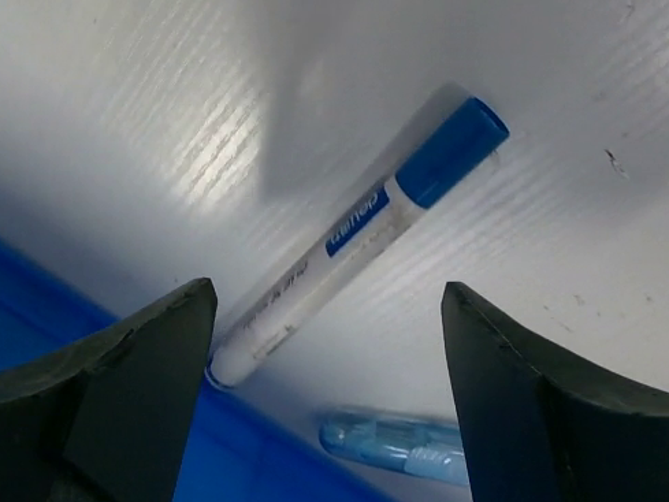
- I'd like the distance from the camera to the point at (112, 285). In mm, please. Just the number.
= 198
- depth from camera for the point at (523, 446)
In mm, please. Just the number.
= 81
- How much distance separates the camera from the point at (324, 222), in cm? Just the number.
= 17.4
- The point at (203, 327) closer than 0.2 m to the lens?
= Yes
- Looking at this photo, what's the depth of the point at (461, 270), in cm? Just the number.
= 17.9
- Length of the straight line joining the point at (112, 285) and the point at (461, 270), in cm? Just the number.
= 12.5
